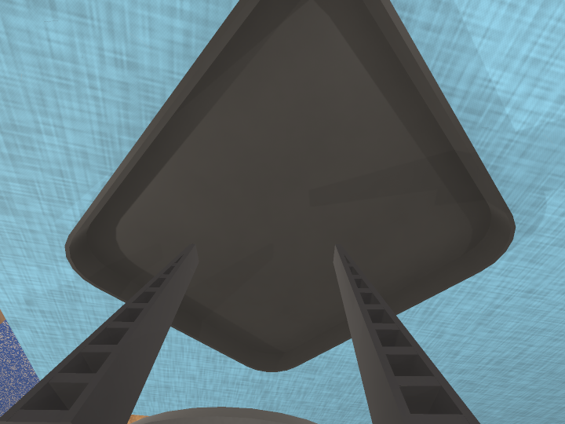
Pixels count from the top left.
How far back from the lens is the spot at <131, 205>? No need to be exact.
0.21 m

Please verify whether the lens is less than 0.4 m from the spot at <143, 267>.
Yep

What's the distance to the tray at pixel <296, 182> from the camera position? No need to be exact.
0.20 m

For the spot at <523, 80> and the spot at <500, 237>, whose distance to the camera is larger?
The spot at <500, 237>

Camera-to-spot at <552, 67> range? No need to be exact.
0.16 m

The spot at <104, 217> vs the spot at <299, 55>, which is nearer the lens?
The spot at <299, 55>

Give an estimate of the distance between the tray at pixel <296, 182> and the spot at <131, 205>. No need to be exact.
0.14 m

